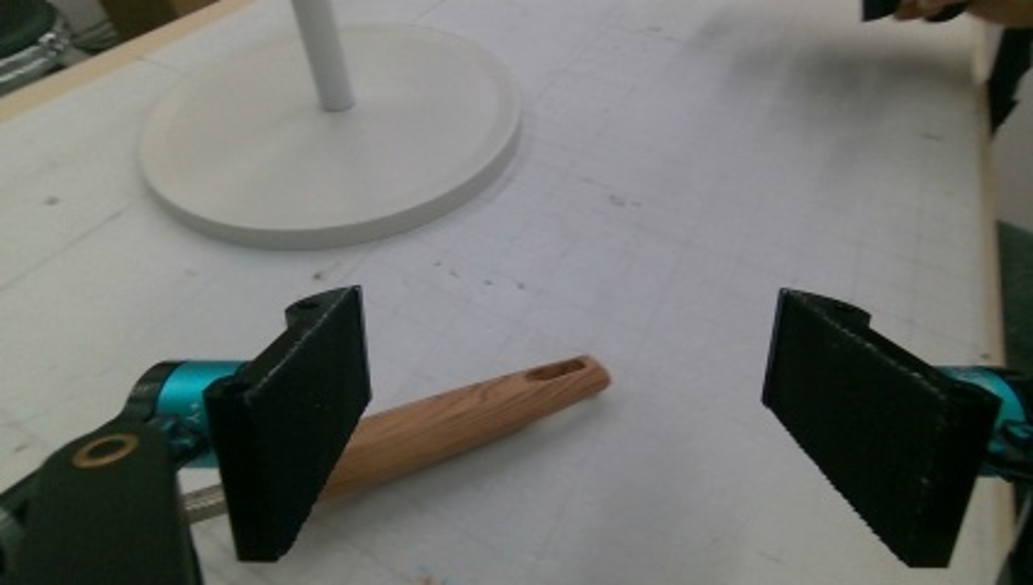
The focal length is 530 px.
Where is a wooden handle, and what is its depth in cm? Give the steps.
Location: (432, 430)
Edges: (449, 394), (469, 447)
Apparent size = sqrt((469 - 449)^2 + (447 - 394)^2) = 57 px
Actual size ≈ 1.8 cm
Distance from the camera = focal length * actual size / apparent size = 530 * 1.8 / 57 = 16.7 cm
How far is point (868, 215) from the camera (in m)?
0.261
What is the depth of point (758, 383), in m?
0.198
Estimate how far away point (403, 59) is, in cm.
33.5
